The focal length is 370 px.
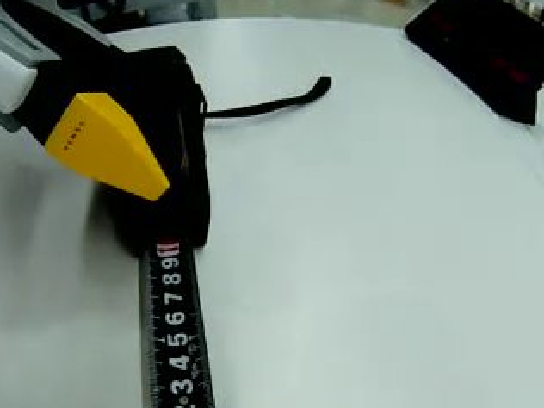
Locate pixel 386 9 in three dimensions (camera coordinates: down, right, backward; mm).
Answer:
(-1881, 1194, -3071)

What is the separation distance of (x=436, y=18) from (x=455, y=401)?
19.50 inches

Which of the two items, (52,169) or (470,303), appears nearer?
(470,303)

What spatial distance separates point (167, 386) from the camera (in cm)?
10.8

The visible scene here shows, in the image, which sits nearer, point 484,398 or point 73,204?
point 484,398

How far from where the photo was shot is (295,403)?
0.442ft

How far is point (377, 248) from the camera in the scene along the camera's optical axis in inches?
7.70

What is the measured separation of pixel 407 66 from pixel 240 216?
30.5cm

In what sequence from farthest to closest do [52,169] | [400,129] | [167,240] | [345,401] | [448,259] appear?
[400,129]
[52,169]
[448,259]
[167,240]
[345,401]

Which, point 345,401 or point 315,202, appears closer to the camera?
point 345,401

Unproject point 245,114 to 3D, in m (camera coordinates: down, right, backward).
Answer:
(-0.066, -0.018, -0.263)

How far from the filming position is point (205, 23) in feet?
1.461

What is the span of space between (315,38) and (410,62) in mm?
117

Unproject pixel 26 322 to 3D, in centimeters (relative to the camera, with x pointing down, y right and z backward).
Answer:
(5.7, -11.8, -14.1)

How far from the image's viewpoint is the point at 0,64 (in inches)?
4.27

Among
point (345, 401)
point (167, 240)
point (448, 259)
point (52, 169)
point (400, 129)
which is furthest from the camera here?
point (400, 129)

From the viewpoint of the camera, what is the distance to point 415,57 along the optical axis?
0.412 metres

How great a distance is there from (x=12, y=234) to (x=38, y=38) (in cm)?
11.9

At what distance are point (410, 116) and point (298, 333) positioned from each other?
0.742 feet

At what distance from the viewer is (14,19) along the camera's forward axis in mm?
131

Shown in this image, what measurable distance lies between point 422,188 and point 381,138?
54 millimetres

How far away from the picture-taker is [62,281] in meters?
0.161

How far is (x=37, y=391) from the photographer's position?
119 millimetres
